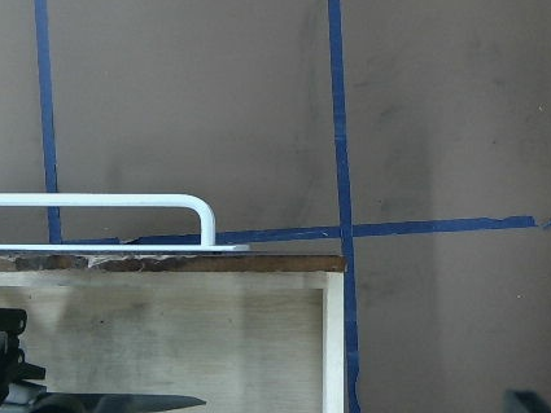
Along the viewing direction, how far away is pixel <103, 74>? -> It's about 498 mm away.
From where this photo was taken, how far away is pixel <136, 127>? -> Looks like 500 mm.
From this vantage point, how far off is pixel <504, 264>? -> Roughly 498 mm.
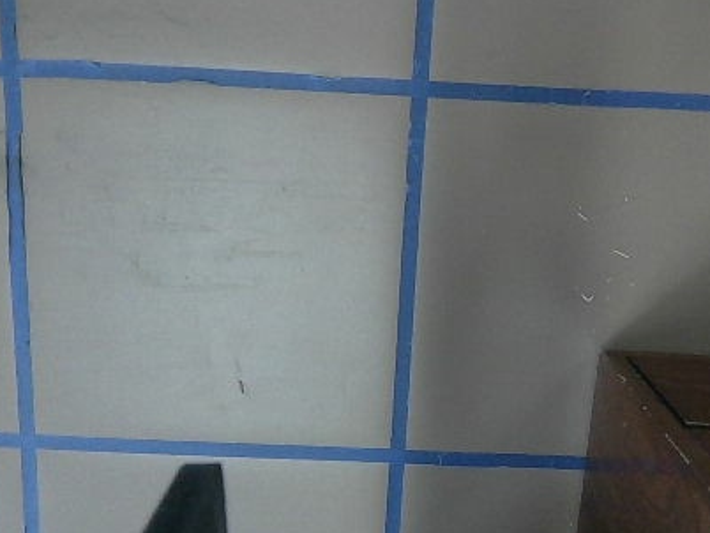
Along the viewing direction, how far away is pixel <382, 339>? -> It's about 515 mm away.
From where this photo was taken, how far away is pixel <458, 440>? -> Looks like 527 mm.
From this vantage point, how far off is pixel <659, 532>? -> Roughly 408 mm.
